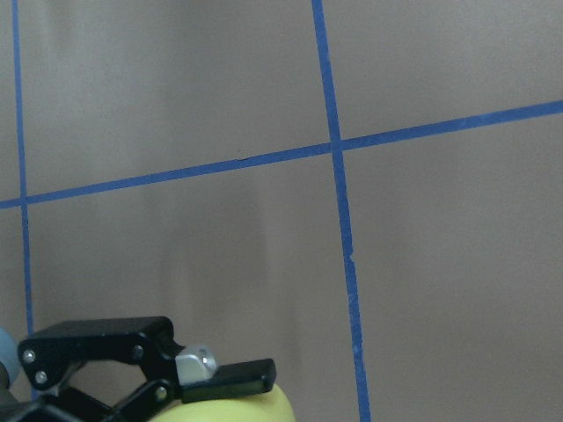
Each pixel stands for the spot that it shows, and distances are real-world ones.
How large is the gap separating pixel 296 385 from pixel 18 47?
53.4cm

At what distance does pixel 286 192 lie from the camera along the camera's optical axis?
392 mm

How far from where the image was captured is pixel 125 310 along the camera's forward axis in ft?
1.475

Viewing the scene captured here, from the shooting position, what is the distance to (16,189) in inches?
20.22

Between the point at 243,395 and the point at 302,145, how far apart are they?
0.849ft

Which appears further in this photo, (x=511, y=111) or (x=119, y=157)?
(x=119, y=157)

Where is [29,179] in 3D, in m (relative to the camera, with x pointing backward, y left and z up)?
(-0.506, 0.315, 0.037)

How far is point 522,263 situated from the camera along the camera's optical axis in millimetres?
323

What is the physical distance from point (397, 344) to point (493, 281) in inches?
3.74

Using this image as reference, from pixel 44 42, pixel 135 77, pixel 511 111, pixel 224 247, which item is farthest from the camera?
pixel 44 42

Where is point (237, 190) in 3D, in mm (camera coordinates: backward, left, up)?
(-409, 44, 19)

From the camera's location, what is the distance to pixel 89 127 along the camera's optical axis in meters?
0.477

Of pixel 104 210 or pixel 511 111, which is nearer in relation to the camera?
pixel 511 111

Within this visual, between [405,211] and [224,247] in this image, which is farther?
[224,247]

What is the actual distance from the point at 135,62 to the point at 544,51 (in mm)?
401

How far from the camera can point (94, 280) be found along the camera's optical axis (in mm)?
465

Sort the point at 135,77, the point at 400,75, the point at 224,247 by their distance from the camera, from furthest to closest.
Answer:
the point at 135,77 > the point at 224,247 > the point at 400,75

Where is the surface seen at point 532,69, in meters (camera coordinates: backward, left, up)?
(-0.327, -0.203, 0.114)

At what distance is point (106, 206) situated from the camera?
0.464 m

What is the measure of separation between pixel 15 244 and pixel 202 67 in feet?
1.078

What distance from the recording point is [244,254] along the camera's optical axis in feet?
1.327

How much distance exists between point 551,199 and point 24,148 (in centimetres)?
57.6

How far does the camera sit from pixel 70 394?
18.7cm
